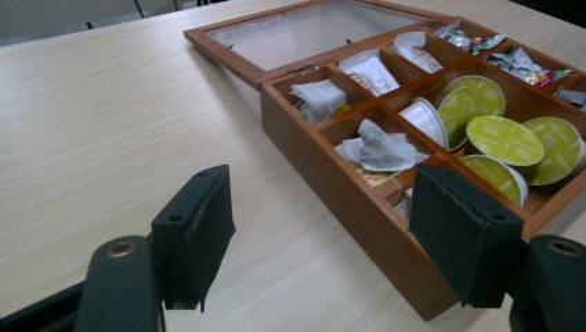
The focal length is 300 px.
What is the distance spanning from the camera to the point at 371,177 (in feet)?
0.625

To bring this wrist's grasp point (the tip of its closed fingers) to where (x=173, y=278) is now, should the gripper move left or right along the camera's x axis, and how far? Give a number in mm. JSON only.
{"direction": "left", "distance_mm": 37}

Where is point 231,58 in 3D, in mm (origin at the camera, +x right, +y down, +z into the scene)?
(-60, -104, 289)

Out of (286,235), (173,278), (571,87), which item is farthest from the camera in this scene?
(571,87)

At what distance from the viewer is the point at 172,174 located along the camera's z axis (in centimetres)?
23.9

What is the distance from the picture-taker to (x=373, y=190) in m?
0.173

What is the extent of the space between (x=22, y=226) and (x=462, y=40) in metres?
0.413

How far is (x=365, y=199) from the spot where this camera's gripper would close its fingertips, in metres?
0.070

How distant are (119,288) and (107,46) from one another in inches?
15.79

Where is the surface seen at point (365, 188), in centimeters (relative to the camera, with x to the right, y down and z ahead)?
(4.2, 1.3, 17.3)

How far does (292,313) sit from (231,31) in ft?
1.103

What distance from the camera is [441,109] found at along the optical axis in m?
0.234

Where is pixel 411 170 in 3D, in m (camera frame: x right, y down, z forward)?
(0.072, 0.003, 0.183)

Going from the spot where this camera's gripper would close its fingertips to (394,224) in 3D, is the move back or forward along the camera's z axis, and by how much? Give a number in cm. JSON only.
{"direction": "forward", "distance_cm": 4.7}

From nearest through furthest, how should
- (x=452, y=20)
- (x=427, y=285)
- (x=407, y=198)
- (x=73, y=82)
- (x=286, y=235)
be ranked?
1. (x=427, y=285)
2. (x=407, y=198)
3. (x=286, y=235)
4. (x=73, y=82)
5. (x=452, y=20)

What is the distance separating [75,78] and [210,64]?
14.2cm

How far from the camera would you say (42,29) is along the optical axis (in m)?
1.216

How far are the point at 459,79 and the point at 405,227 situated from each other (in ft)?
0.563

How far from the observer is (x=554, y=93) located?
0.247 meters

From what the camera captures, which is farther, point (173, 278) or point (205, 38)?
point (205, 38)

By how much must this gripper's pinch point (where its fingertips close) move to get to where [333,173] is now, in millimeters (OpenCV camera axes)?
(17, -3, 81)

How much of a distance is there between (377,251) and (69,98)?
1.040ft

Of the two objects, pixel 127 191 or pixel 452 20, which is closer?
pixel 127 191

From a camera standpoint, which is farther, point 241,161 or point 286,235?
point 241,161

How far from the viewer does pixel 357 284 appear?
19.0cm

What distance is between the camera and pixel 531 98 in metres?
0.250

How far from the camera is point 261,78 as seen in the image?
0.814 ft
